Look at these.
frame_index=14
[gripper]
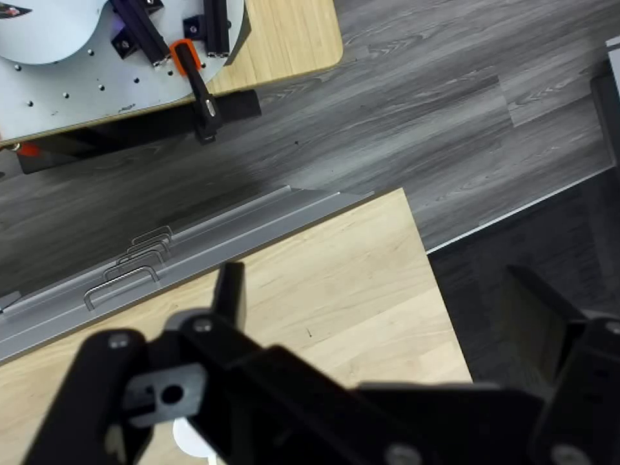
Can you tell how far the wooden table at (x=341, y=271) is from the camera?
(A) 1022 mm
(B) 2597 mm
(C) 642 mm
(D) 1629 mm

C

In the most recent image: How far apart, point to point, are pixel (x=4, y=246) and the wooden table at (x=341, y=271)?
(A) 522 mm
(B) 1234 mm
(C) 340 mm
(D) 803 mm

B

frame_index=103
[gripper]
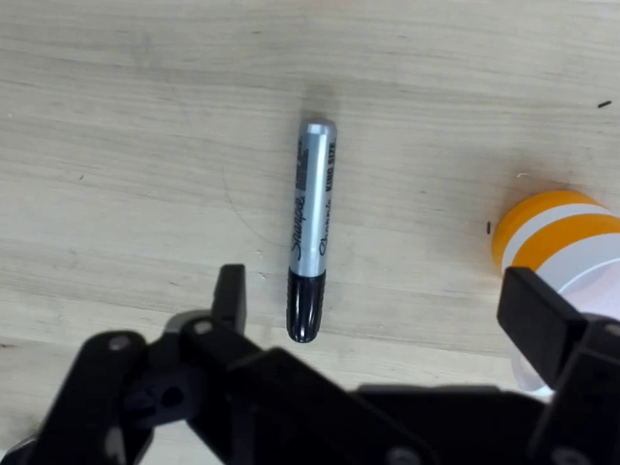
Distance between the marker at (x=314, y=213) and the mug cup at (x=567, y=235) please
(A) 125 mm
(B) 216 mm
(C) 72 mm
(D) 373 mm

A

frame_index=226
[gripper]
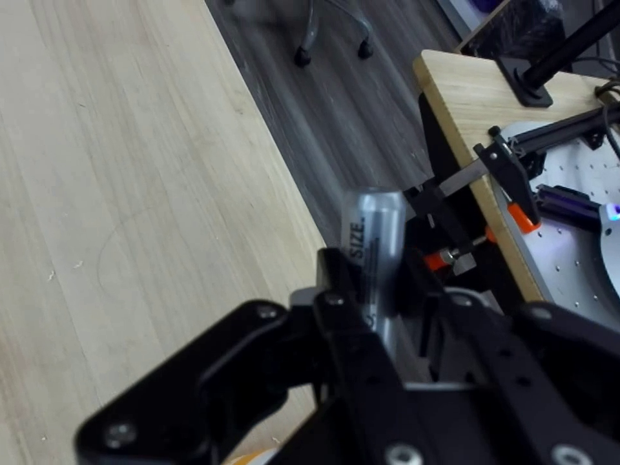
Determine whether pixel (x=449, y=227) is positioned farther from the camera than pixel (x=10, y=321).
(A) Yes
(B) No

A

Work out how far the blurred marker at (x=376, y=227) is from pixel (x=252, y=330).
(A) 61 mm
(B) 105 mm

A

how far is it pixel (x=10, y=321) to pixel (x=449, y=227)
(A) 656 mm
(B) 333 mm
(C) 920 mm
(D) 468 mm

D

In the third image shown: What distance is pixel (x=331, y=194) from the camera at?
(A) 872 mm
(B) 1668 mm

B

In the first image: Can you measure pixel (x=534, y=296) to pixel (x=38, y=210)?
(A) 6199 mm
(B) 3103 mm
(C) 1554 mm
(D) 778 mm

C

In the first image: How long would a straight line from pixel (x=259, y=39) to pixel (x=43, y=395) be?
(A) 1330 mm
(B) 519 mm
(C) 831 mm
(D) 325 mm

B

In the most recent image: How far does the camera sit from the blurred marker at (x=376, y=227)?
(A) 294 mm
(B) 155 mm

B

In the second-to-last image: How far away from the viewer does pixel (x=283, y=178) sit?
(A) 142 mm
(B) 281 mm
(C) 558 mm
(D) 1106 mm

B

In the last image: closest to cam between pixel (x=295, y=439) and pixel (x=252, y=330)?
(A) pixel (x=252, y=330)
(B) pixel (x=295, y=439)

B

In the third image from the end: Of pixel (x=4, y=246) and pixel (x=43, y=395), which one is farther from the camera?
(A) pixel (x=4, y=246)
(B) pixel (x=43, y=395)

A

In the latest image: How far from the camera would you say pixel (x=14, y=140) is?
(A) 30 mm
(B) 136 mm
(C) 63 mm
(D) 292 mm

D

